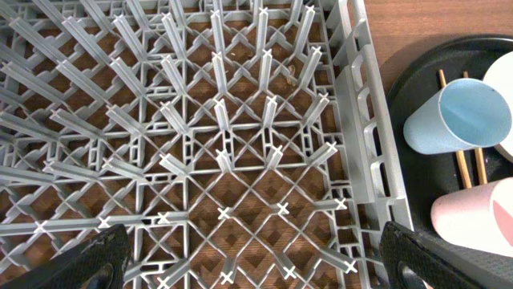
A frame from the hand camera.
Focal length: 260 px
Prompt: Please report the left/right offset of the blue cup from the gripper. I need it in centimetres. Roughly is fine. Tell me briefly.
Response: Approximately 24 centimeters to the right.

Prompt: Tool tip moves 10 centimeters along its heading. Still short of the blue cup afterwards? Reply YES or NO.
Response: YES.

